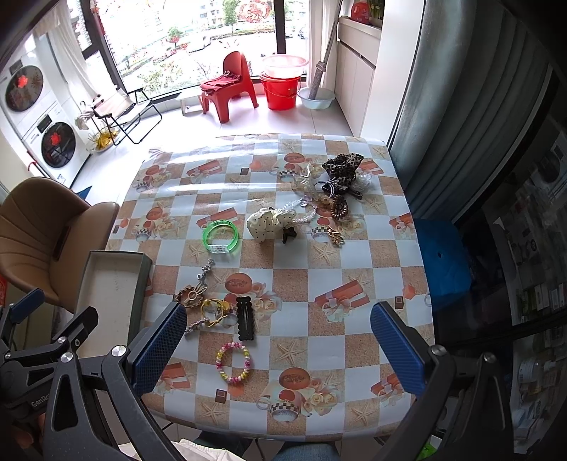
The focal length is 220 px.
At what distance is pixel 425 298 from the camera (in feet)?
1.216

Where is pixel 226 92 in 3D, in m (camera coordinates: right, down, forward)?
(-0.414, -1.211, 1.423)

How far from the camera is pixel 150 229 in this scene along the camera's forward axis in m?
0.484

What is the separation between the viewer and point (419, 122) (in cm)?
39.7

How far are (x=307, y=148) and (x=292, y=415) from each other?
630 millimetres

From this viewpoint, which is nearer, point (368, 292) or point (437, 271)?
point (368, 292)

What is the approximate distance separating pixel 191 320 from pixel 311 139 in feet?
1.851

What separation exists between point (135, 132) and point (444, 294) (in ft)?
8.998

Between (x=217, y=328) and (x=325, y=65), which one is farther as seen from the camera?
(x=325, y=65)

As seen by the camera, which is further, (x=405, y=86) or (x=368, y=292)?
(x=405, y=86)

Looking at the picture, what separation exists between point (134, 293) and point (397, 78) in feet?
3.018

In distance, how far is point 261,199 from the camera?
504 millimetres

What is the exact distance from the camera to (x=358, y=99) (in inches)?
43.56

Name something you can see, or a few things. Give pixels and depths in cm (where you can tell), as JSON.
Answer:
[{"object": "blue stool", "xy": [443, 262], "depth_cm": 54.1}, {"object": "cream dotted scrunchie", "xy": [268, 222], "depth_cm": 41.4}, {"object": "green bangle", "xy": [220, 236]}, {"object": "black hair clip", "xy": [245, 318], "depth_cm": 37.7}, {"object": "pink-yellow bead bracelet", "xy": [234, 362]}, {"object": "empty grey box", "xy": [106, 291], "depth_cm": 40.2}]

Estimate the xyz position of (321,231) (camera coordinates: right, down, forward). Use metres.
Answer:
(0.092, -0.022, 0.457)

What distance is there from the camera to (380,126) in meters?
0.656

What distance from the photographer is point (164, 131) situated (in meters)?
1.679

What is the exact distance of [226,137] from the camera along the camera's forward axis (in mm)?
611
